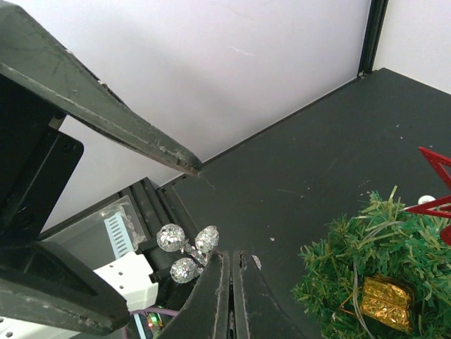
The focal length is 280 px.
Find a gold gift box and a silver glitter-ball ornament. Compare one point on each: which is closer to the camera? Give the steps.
Gold gift box: at (385, 301), depth: about 21.5 cm
Silver glitter-ball ornament: at (207, 239), depth: about 8.6 cm
Comparison: 8.6 < 21.5
Closer: silver glitter-ball ornament
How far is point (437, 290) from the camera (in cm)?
19.4
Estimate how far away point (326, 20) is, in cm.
66.9
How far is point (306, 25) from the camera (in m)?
0.648
